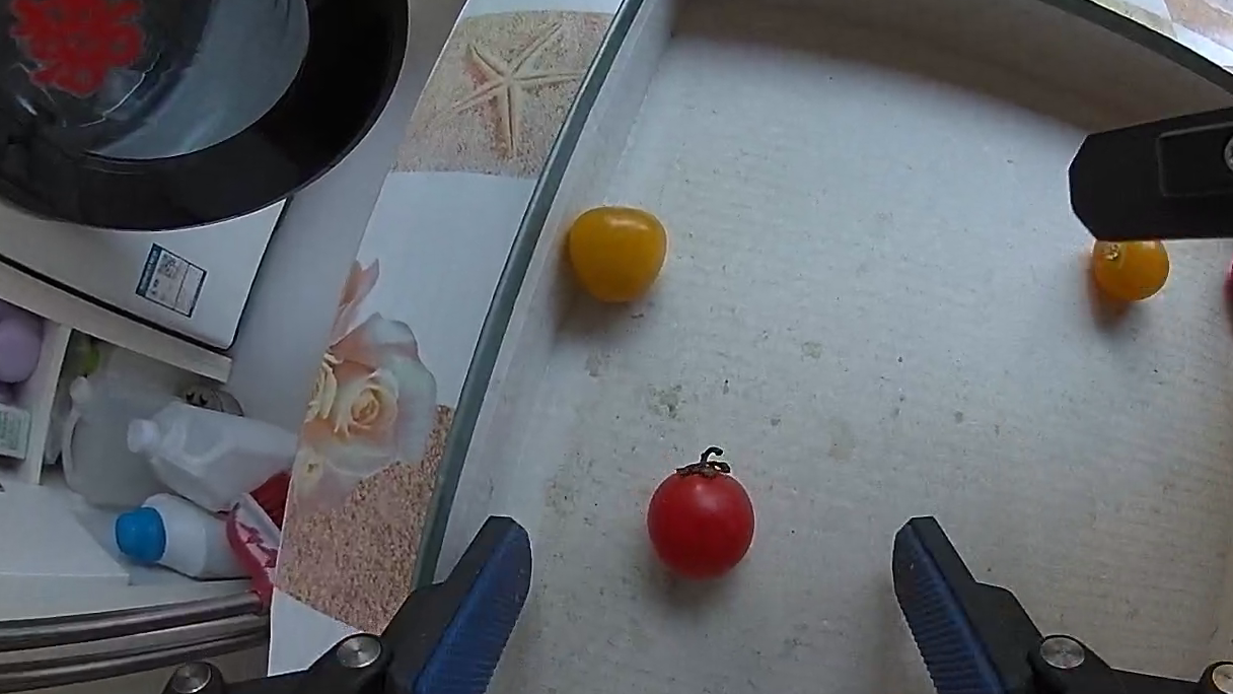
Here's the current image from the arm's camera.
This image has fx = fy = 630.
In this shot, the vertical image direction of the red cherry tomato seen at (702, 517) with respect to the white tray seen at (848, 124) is down.
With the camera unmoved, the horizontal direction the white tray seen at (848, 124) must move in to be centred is left.
